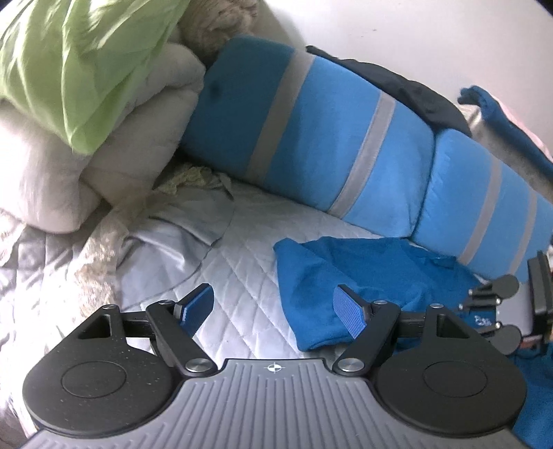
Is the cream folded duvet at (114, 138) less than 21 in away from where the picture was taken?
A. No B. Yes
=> B
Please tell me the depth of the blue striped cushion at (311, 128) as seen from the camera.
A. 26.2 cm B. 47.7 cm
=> B
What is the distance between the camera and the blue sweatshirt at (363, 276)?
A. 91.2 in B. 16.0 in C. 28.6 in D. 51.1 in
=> B
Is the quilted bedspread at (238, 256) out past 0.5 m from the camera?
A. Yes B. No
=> B
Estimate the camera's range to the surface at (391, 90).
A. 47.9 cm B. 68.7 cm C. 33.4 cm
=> A
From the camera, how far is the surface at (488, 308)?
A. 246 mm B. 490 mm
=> A
